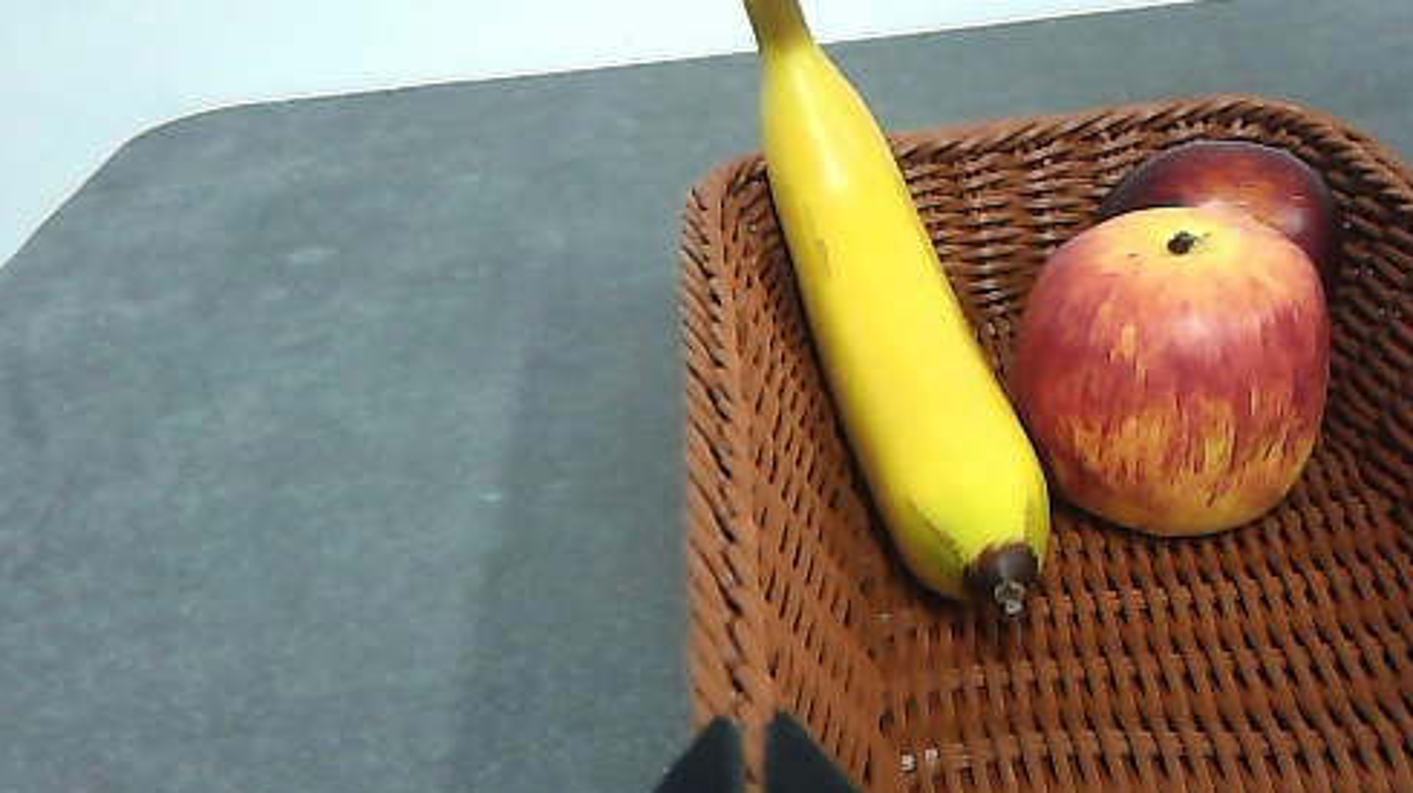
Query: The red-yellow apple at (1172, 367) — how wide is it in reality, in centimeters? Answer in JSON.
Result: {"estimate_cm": 6.8}
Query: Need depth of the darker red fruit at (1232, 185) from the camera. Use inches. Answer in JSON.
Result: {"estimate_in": 13.0}
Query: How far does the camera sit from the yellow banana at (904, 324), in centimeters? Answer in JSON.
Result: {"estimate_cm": 32.1}
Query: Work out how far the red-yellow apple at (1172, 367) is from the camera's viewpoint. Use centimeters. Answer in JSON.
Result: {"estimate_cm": 28.0}
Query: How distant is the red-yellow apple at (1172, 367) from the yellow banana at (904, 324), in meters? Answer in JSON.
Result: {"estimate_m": 0.068}
